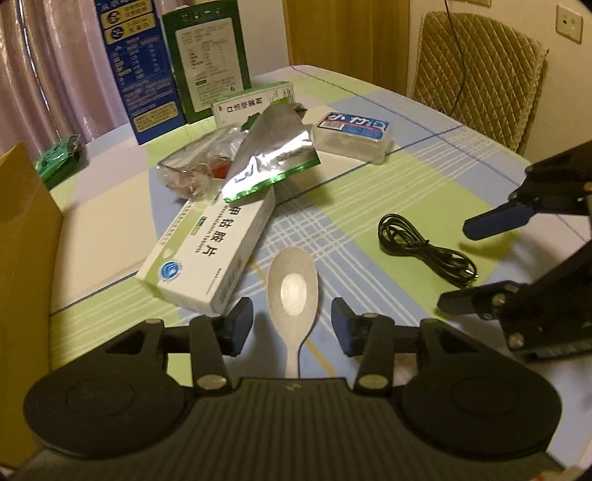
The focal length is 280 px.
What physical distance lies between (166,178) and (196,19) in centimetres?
27.5

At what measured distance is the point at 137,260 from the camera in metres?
0.21

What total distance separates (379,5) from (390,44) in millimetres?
144

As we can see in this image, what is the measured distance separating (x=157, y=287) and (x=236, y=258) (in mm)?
59

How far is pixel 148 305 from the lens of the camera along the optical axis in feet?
0.60

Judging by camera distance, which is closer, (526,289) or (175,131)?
(526,289)

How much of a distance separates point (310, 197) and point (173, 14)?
334 mm

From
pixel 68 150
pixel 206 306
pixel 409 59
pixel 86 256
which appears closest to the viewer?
pixel 206 306

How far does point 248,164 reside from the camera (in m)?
0.21

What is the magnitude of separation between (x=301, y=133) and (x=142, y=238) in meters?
0.17

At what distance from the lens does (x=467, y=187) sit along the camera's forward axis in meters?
0.24

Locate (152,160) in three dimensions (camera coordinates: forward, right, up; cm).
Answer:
(33.3, -19.4, 10.4)

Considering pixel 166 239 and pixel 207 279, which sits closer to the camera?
pixel 207 279

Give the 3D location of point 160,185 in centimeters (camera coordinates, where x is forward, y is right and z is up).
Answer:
(28.7, -15.4, 5.8)

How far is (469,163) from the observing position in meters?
0.27

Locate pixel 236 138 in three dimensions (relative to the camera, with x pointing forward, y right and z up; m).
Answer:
(0.223, -0.049, 0.083)

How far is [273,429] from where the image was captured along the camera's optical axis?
0.04 meters

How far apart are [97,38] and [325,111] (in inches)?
46.73

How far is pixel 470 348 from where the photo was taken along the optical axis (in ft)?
0.22

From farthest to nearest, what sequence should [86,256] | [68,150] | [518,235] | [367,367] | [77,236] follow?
[68,150], [77,236], [86,256], [518,235], [367,367]

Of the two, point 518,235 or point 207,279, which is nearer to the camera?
point 207,279

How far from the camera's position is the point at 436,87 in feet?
2.20

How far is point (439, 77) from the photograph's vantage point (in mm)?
645
